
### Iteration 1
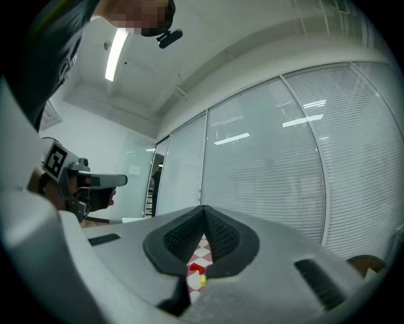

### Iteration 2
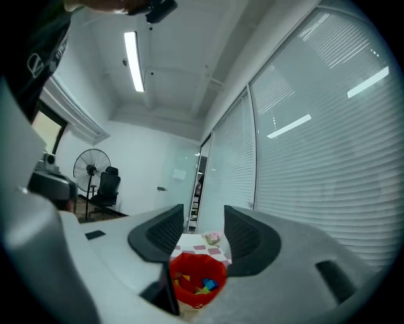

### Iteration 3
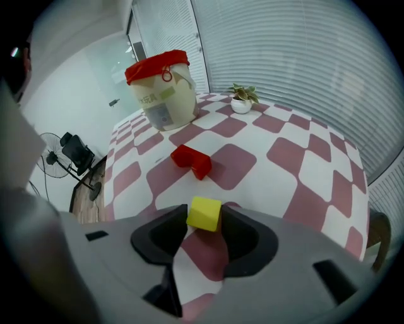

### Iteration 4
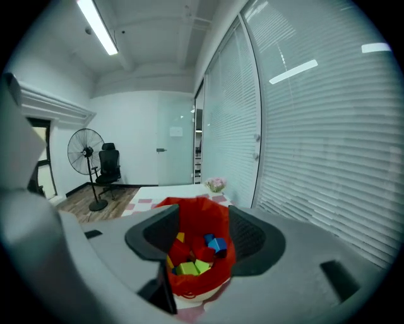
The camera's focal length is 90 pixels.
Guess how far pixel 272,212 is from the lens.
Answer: Estimated at 373 mm.
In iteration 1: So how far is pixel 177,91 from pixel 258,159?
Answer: Somewhere around 2314 mm.
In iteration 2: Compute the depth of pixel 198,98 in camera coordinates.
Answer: That's 2191 mm.
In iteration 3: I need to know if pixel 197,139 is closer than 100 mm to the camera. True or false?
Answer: False
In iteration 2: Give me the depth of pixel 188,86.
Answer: The depth is 2055 mm.
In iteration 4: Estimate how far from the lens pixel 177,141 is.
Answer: Looks like 2221 mm.
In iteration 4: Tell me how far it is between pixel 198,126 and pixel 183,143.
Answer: approx 585 mm
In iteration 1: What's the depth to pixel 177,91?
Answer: Depth: 1956 mm.
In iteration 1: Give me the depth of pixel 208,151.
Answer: Somewhere near 1150 mm.
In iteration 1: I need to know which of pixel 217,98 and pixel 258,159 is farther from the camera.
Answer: Probably pixel 217,98.
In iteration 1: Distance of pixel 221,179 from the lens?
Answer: I'd say 918 mm.
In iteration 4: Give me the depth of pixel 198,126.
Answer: Maybe 2363 mm.
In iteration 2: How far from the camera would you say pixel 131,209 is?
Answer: 1863 mm, roughly.
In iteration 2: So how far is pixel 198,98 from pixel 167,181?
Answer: I'd say 2254 mm.
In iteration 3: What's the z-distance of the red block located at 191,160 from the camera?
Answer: I'd say 156 mm.
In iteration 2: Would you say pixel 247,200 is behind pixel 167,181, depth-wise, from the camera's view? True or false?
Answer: False
